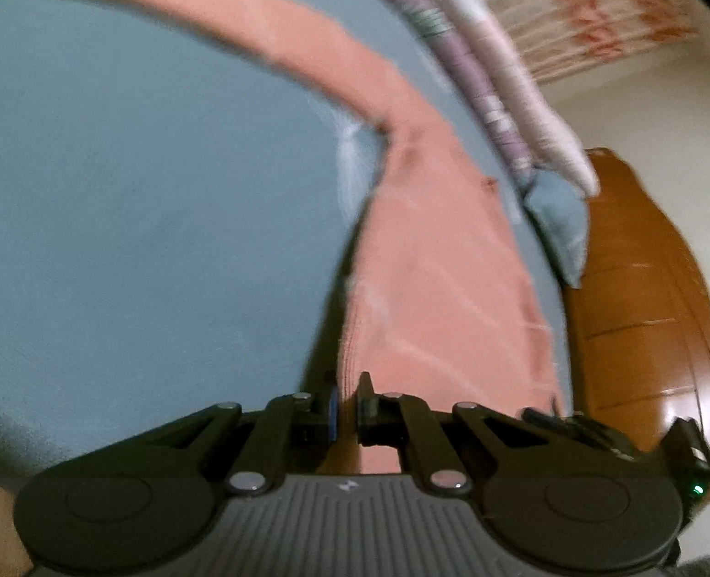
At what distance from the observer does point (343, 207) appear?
21.5 cm

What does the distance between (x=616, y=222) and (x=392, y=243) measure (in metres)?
1.430

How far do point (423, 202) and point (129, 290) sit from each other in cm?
25.3

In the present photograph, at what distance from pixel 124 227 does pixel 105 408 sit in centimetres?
6.6

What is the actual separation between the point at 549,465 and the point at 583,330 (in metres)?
1.163

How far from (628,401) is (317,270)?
41.83 inches

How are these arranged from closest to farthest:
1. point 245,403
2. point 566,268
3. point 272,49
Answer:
1. point 245,403
2. point 272,49
3. point 566,268

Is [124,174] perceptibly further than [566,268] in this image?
No

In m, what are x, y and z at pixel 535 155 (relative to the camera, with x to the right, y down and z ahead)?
(0.587, -0.436, 0.943)

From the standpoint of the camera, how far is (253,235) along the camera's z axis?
15.4cm

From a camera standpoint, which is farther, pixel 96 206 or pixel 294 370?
pixel 294 370

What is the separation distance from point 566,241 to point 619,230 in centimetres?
43.1

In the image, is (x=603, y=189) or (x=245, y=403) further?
(x=603, y=189)

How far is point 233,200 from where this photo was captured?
149 mm

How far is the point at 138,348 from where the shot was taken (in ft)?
0.332

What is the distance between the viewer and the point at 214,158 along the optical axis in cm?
14.6

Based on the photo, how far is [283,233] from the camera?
17.0 centimetres

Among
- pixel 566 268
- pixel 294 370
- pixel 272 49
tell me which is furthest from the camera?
pixel 566 268

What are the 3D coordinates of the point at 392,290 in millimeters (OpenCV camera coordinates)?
(23, 1, 206)

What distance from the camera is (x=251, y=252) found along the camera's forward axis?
0.151 m

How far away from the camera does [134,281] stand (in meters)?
0.106

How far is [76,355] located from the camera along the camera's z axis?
0.271 feet

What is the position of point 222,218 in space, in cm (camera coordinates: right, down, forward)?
(-5.9, -3.1, 14.2)
